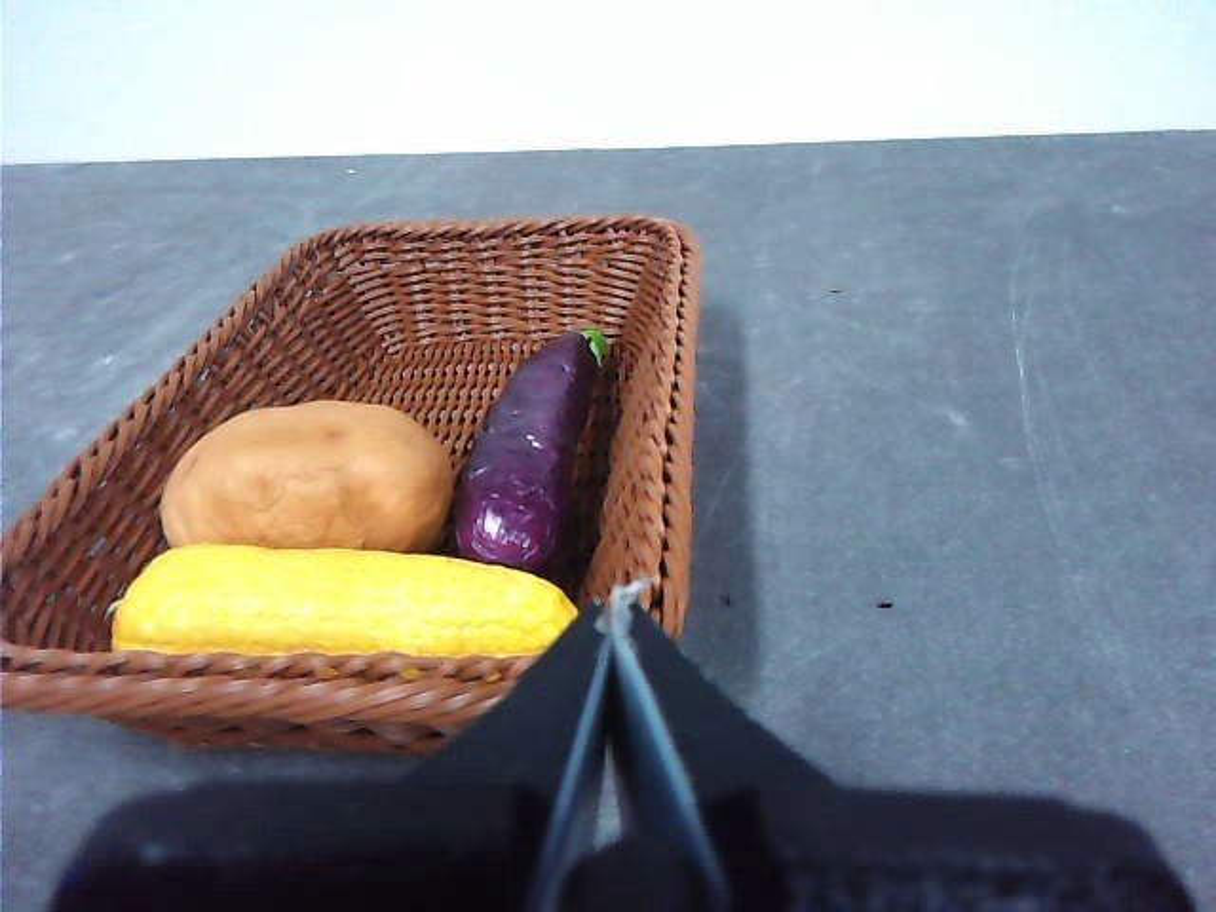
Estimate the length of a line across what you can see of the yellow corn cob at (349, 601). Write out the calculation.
True size ≈ 12.2 cm
Edge pixels: (120, 599), (571, 603)
Size in pixels = √((571 − 120)² + (603 − 599)²) = 451 px
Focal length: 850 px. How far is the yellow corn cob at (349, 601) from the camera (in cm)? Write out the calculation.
Distance = focal length × true size ÷ size in pixels = 850 × 12.2 ÷ 451 = 23.0 cm
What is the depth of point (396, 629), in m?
0.225
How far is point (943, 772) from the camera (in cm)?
23.5
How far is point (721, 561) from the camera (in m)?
0.306
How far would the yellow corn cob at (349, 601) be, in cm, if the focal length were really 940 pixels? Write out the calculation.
Distance = focal length × true size ÷ size in pixels = 940 × 12.2 ÷ 451 = 25.4 cm
